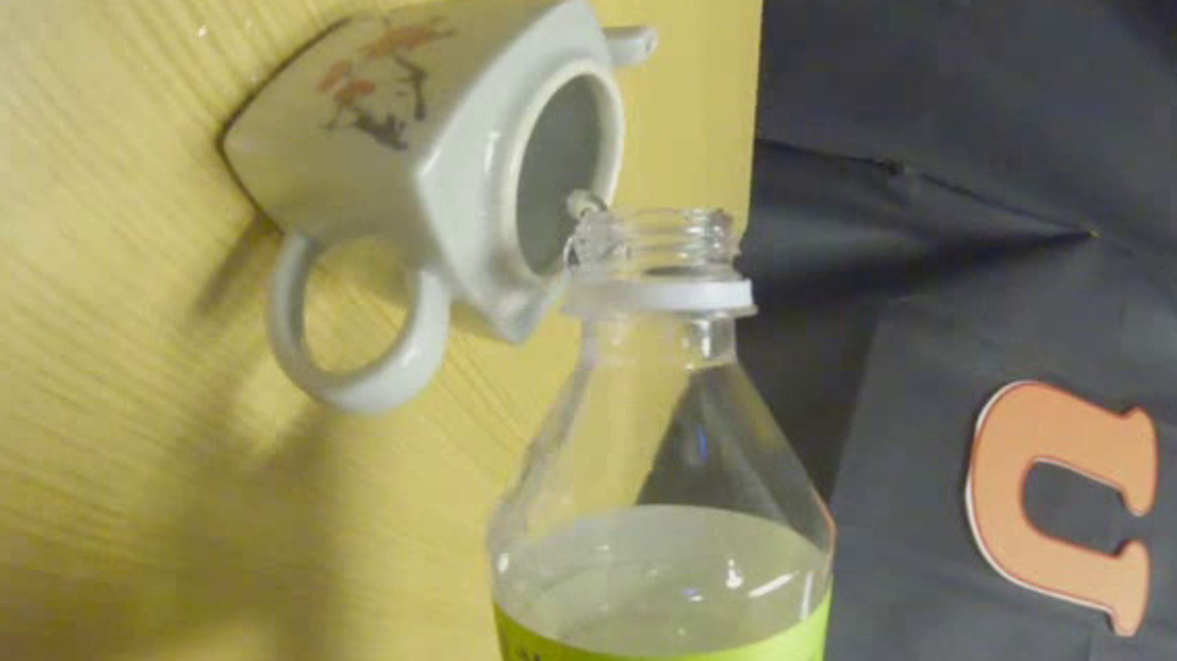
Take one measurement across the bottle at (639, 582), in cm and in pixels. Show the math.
Physical size ~ 5.6 cm
Endpoints: (494, 582), (829, 582)
Apparent size = 829 - 494 = 335 px
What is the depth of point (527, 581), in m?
0.101
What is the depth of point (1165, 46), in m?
0.593
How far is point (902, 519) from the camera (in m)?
0.644
